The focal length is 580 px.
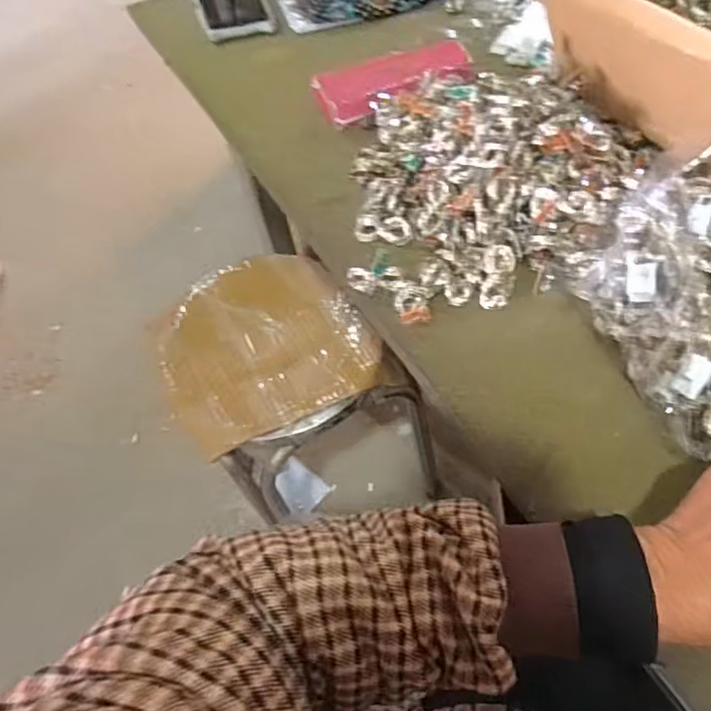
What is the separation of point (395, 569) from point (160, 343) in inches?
23.63

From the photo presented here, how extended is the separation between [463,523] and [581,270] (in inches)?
10.24

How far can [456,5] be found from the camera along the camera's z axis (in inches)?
29.49

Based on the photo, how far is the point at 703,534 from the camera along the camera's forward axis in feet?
0.870

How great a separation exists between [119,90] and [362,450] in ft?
4.538

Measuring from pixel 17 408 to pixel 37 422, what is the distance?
0.152 ft

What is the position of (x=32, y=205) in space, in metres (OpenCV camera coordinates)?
(-0.764, -0.354, 1.605)

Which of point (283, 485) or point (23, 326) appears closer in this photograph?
point (283, 485)

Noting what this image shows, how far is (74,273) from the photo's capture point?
58.85 inches

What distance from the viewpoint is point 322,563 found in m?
0.275

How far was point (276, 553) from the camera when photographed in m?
0.280

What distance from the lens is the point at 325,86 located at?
62.4 cm

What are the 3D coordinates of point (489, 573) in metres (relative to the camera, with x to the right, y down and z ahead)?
(0.065, 0.106, 0.266)

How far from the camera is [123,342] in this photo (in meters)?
1.478

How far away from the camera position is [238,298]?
32.81 inches

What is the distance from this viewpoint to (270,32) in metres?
0.743

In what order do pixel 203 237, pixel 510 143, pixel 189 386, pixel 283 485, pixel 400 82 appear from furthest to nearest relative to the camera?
pixel 203 237 → pixel 283 485 → pixel 189 386 → pixel 400 82 → pixel 510 143

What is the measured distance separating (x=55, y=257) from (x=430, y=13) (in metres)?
1.108

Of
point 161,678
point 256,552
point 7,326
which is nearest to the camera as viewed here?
point 161,678

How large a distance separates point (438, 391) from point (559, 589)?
194 millimetres

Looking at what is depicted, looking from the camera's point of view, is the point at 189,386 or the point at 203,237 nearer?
the point at 189,386

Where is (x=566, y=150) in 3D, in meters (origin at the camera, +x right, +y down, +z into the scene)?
(0.181, -0.172, 0.482)

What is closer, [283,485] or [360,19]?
[360,19]
